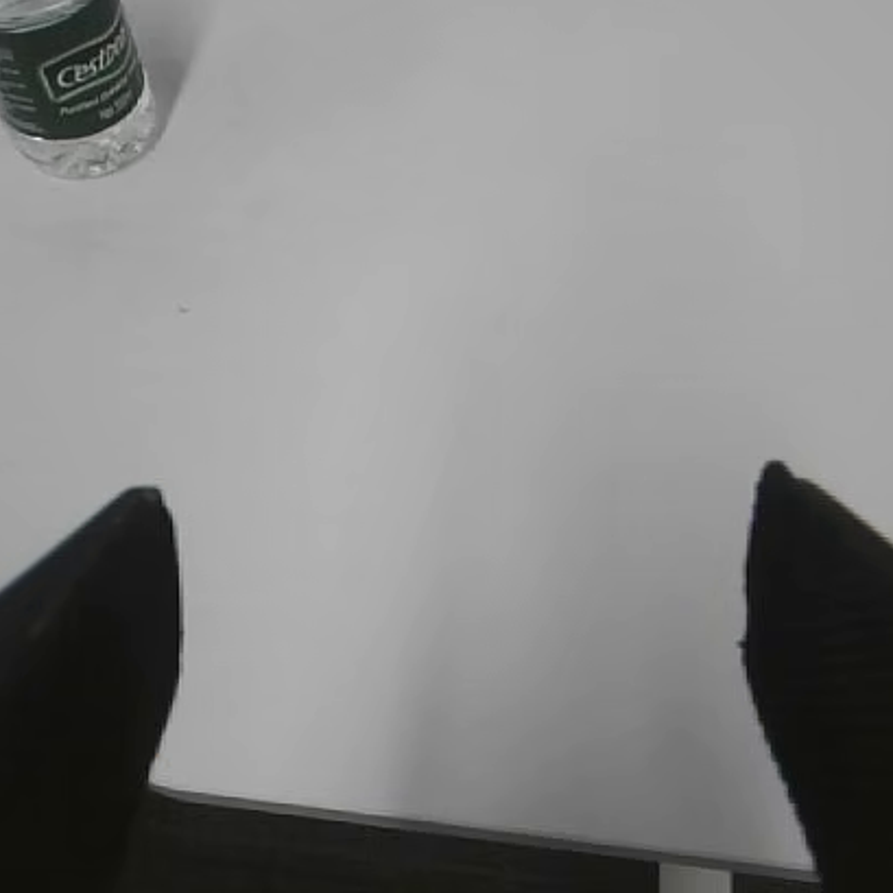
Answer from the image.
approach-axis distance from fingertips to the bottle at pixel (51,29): 28.2cm
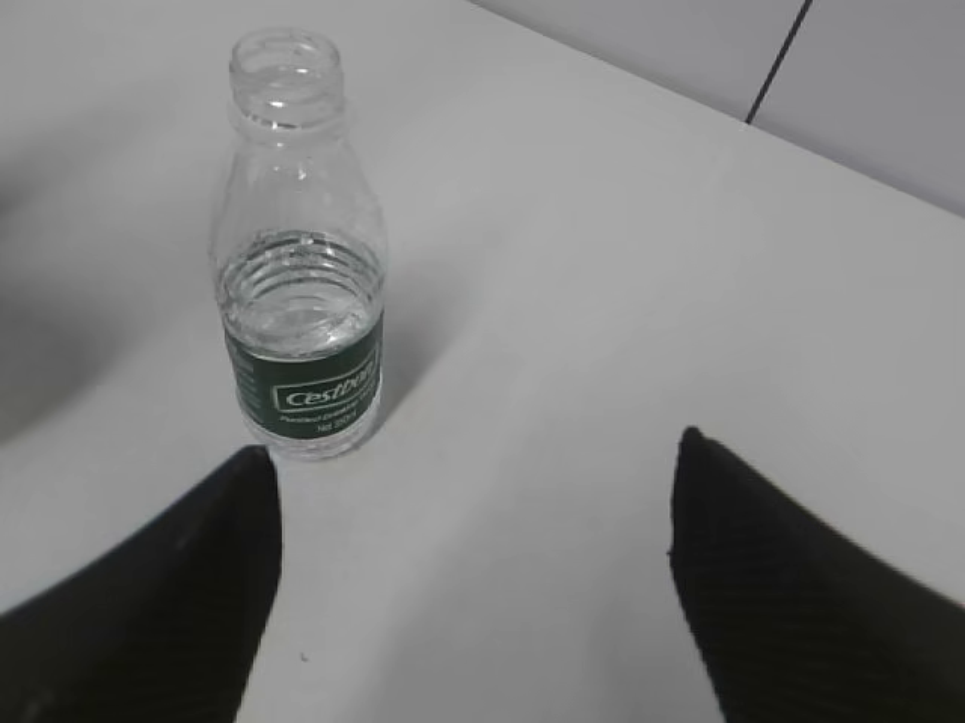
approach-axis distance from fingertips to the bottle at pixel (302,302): 12.2cm
